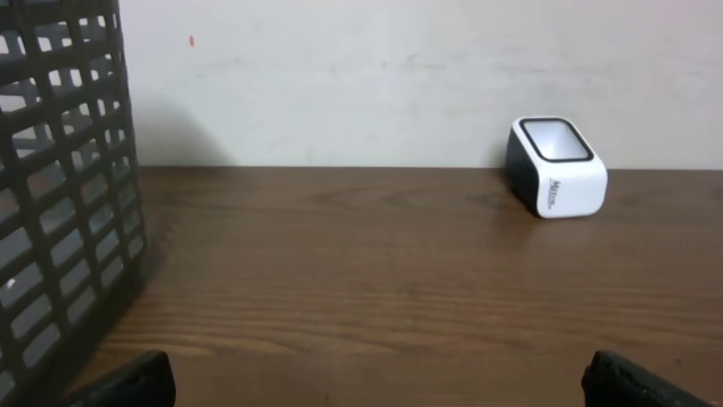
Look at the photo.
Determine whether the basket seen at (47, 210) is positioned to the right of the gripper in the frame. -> Nope.
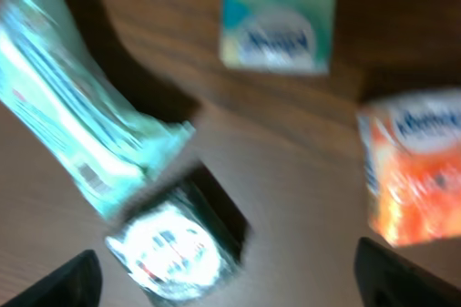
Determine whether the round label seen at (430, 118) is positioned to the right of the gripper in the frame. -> Yep.
